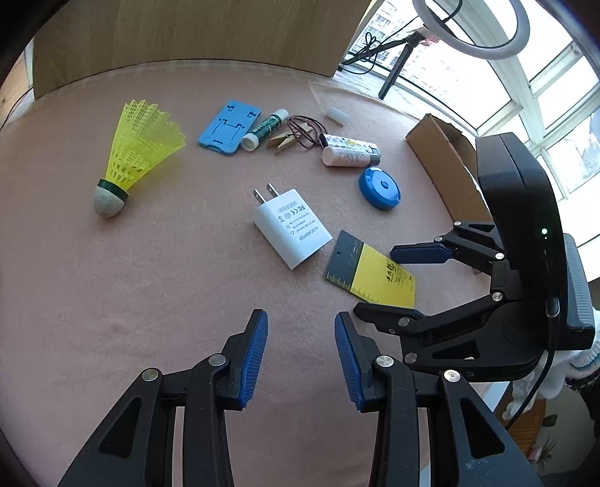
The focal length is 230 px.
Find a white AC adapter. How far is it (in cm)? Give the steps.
Position in the image: (291, 227)
Edges: (269, 199), (312, 254)
Span in the image = √((312 − 269)² + (254 − 199)²) = 70 px
Real span ≈ 4.7 cm
Depth = focal length × real span / span in the image = 230 × 4.7 / 70 = 15.4 cm
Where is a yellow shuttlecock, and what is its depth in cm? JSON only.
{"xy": [135, 150], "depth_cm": 11.6}
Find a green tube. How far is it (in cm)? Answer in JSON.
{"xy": [264, 129], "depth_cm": 19.0}
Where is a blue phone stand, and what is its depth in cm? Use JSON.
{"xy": [229, 127], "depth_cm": 18.6}
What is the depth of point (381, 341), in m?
0.17
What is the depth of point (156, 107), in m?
0.11
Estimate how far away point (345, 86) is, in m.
0.34
